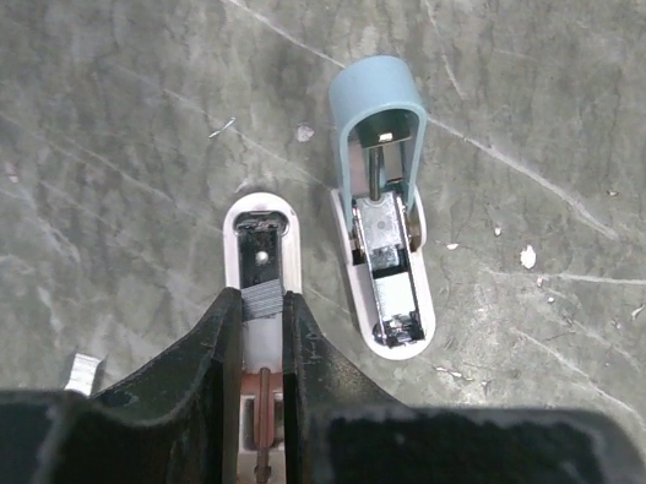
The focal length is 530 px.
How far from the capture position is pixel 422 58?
19.2 cm

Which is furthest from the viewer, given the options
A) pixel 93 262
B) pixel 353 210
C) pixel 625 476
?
pixel 93 262

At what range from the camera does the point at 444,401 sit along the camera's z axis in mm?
207

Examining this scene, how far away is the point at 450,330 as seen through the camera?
20.4cm

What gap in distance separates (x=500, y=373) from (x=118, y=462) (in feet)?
0.610

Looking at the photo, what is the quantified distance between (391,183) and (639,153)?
10.0cm

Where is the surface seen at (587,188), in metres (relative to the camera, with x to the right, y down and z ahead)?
(0.097, -0.020, 0.200)

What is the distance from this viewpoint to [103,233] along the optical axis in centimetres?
19.4

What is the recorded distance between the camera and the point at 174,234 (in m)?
0.195

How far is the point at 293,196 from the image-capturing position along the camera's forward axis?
0.196m

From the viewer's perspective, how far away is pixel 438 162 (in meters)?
0.197

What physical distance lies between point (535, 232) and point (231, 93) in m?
0.123

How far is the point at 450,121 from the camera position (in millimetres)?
195

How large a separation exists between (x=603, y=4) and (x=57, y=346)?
0.238 meters

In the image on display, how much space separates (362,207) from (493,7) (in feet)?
0.289

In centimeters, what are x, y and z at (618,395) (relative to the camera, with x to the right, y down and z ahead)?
(11.3, 5.9, 20.9)

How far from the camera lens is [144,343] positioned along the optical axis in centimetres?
19.9

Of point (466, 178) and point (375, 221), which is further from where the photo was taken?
point (466, 178)

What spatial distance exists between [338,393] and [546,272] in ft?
0.486

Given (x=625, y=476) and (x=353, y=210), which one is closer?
(x=625, y=476)

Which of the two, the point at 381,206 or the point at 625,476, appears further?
the point at 381,206

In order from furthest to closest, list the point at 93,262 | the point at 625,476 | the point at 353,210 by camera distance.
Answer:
the point at 93,262 → the point at 353,210 → the point at 625,476

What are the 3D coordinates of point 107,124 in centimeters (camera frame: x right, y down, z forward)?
(-8.0, -4.3, 19.0)
